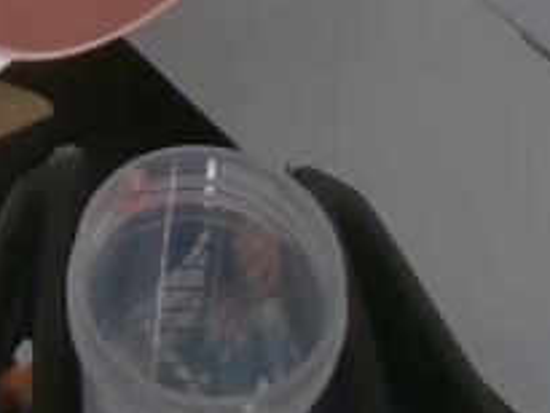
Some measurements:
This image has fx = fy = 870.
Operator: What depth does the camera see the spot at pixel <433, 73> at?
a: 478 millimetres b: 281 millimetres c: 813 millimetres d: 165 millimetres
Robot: a
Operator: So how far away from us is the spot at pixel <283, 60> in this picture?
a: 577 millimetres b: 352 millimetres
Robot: a
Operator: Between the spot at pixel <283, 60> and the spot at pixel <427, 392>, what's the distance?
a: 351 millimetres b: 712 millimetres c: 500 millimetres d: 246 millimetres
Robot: c
